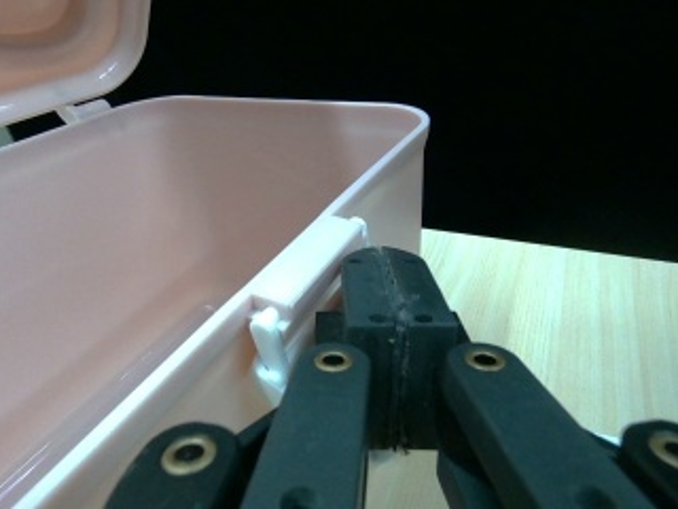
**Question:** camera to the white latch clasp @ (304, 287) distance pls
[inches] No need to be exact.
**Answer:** I'd estimate 3 in.

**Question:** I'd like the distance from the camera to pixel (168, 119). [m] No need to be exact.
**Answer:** I'd say 0.24 m.

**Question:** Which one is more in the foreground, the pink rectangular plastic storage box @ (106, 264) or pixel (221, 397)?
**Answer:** Pixel (221, 397).

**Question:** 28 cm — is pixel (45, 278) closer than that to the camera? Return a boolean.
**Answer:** true

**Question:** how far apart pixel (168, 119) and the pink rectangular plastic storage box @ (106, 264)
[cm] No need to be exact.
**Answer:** ~8 cm

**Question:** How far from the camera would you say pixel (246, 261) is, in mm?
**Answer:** Close to 273 mm.

